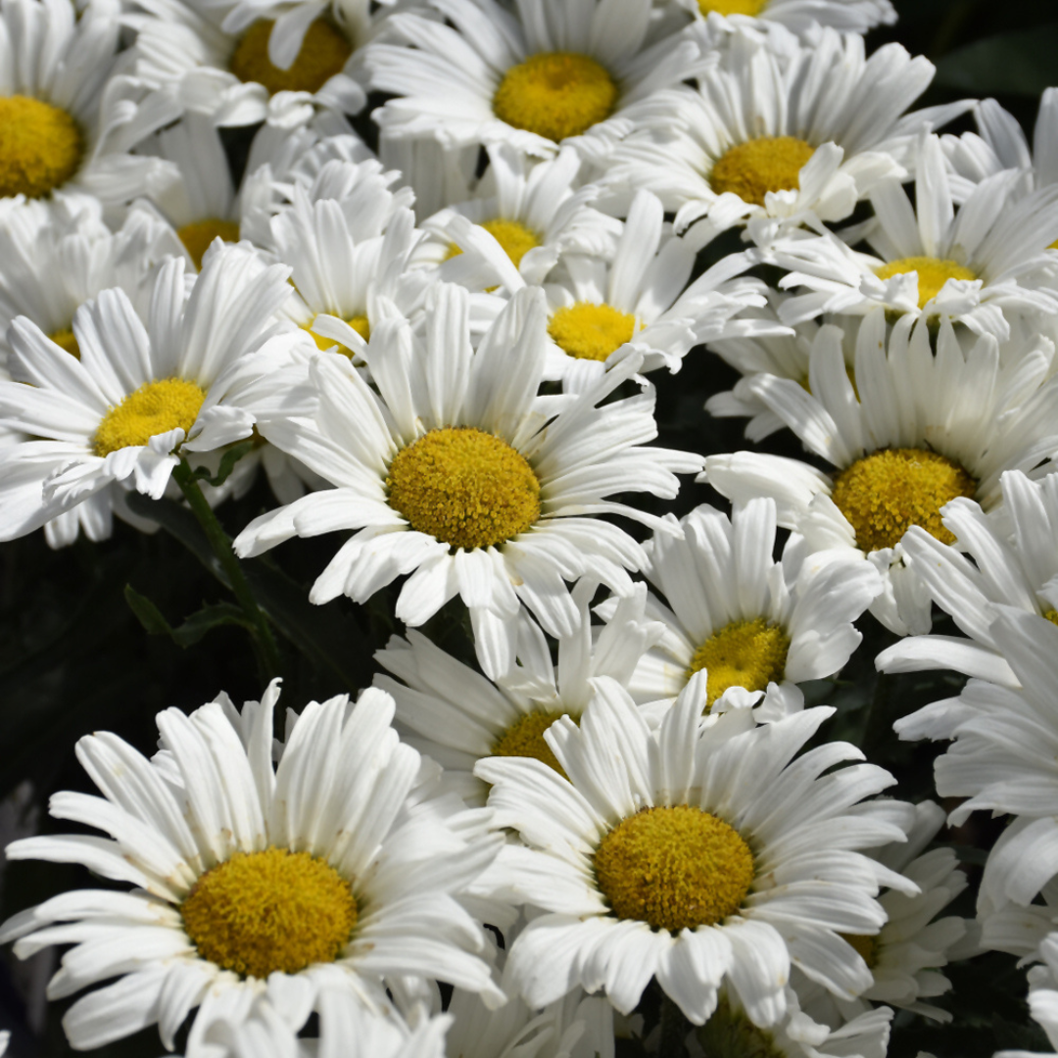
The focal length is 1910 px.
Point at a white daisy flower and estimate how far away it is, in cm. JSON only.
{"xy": [470, 474], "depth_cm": 32.4}
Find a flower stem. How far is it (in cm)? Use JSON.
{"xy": [229, 569], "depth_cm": 33.2}
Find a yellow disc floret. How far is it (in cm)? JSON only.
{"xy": [271, 913], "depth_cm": 28.0}
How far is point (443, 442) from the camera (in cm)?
33.2
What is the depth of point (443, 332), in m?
0.33
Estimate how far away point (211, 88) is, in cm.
42.8
